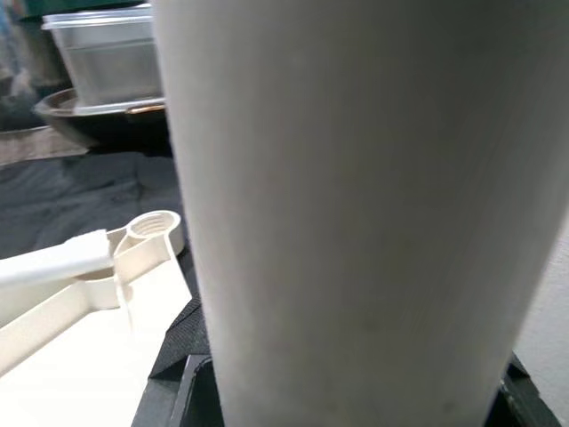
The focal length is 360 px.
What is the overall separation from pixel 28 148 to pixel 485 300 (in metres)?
0.724

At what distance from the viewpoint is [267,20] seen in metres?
0.042

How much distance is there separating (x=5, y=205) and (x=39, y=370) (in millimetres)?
298

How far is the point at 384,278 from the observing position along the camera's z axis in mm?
51

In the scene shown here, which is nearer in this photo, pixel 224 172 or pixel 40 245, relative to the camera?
pixel 224 172

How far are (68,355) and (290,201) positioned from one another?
0.254 meters

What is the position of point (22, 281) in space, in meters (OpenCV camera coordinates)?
(-0.191, 0.054, 0.260)

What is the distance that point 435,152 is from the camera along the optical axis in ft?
0.144

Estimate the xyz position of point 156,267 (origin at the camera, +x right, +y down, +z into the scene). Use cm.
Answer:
(-11.1, 5.2, 31.0)

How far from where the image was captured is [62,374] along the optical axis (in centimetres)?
22.2

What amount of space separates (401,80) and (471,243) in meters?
0.024

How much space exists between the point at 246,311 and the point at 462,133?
4.1 cm

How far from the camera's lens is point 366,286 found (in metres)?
0.051

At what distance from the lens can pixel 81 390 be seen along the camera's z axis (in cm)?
21.3

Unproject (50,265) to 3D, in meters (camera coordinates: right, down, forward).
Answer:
(-0.175, 0.044, 0.267)

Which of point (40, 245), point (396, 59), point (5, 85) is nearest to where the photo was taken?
point (396, 59)

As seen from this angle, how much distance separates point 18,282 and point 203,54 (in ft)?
0.954

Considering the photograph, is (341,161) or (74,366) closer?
(341,161)

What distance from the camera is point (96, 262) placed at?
0.275 meters

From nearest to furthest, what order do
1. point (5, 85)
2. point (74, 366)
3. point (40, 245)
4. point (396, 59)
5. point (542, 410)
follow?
point (396, 59)
point (542, 410)
point (74, 366)
point (40, 245)
point (5, 85)

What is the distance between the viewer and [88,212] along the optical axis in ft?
1.336

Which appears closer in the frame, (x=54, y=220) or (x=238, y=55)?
(x=238, y=55)

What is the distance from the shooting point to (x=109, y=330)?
9.91 inches
